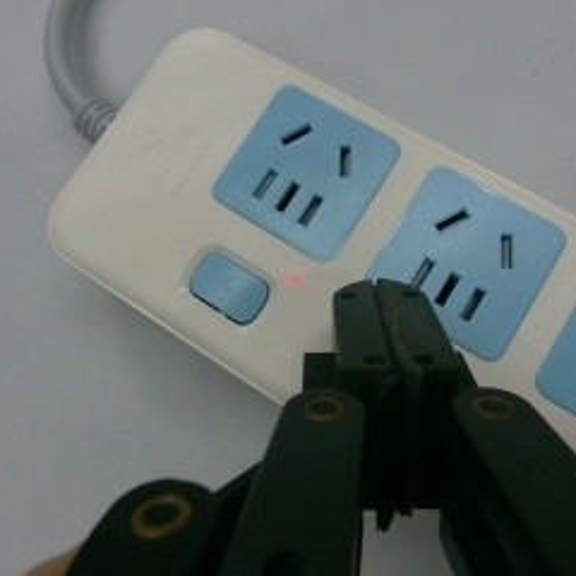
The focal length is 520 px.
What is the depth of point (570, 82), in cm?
15.6
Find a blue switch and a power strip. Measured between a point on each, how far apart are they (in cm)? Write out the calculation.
Blue switch: at (226, 284), depth ≈ 11.9 cm
Power strip: at (253, 195), depth ≈ 12.2 cm
Offset in the image plane ≈ 2.2 cm
Depth offset = 12.2 - 11.9 = 0.3 cm
Straight-line distance = sqrt(offset in the image plane^2 + depth offset^2) = sqrt(2.2^2 + 0.3^2) = 2.2 cm
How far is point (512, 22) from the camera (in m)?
0.161
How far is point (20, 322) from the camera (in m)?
0.152
